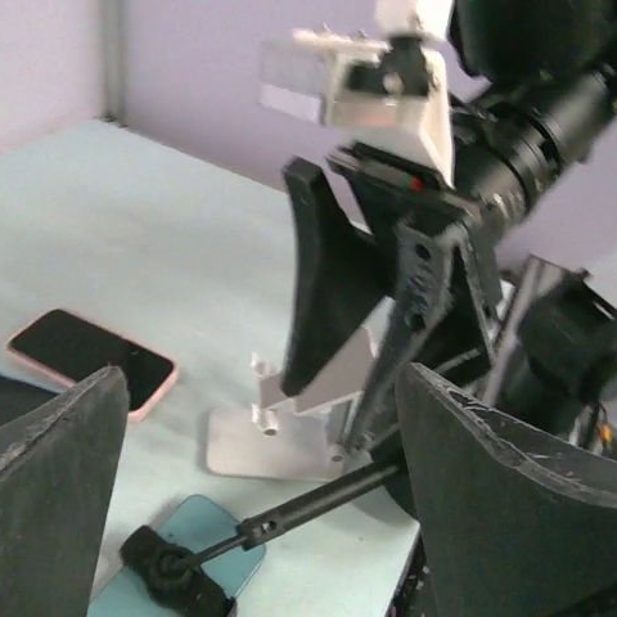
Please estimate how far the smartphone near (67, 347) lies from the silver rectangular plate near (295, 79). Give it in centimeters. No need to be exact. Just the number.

39

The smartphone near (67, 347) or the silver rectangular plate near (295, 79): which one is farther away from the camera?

smartphone

